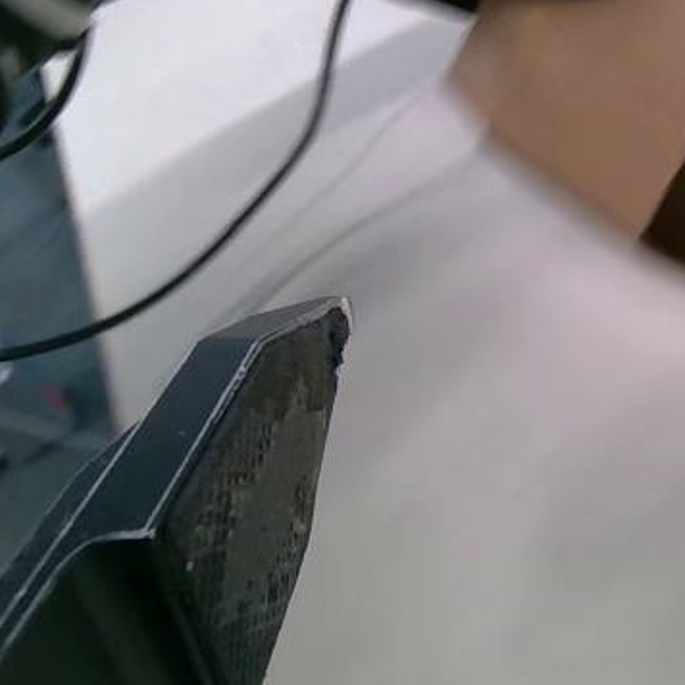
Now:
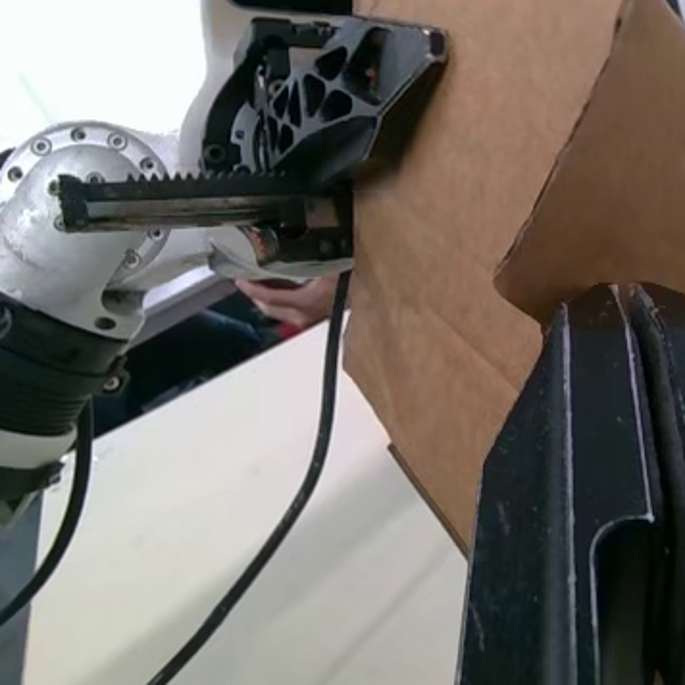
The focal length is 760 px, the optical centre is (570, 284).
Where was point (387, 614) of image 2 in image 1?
[423, 142]
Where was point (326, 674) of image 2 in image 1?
[369, 185]
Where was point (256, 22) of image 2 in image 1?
out of view
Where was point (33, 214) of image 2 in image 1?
out of view
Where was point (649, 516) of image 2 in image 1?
on the gripper
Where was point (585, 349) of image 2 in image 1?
on the gripper
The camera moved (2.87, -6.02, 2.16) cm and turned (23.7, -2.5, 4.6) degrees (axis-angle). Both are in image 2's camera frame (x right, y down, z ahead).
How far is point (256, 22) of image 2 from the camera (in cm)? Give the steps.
Same point in image 1: out of view, so can't triangulate
Estimated depth ≈ 17.5 cm
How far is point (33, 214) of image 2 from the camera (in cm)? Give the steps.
Same point in image 1: out of view, so can't triangulate
Estimated depth ≈ 22.4 cm
